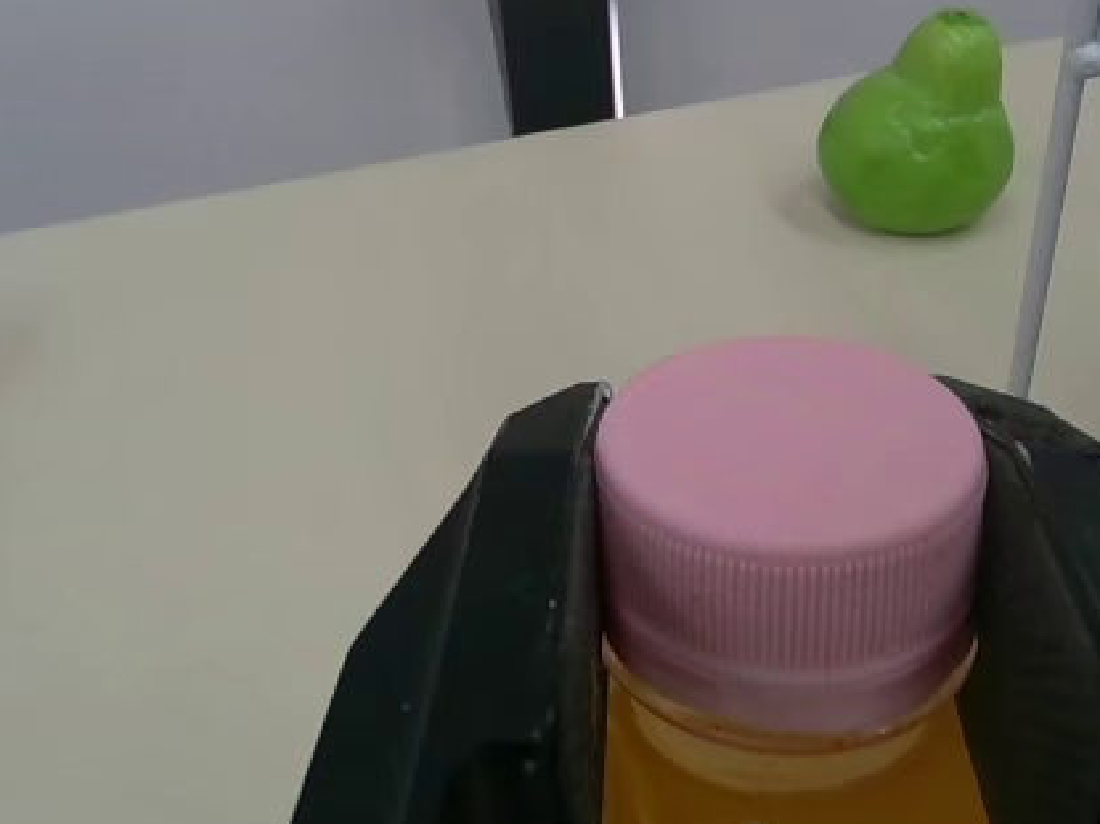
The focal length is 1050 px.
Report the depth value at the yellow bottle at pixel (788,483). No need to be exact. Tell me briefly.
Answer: It's roughly 8 cm from the lens.
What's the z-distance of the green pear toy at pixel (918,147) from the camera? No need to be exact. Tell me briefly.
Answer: Estimated at 39 cm.
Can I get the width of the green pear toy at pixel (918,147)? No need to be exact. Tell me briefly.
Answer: About 8 cm across.
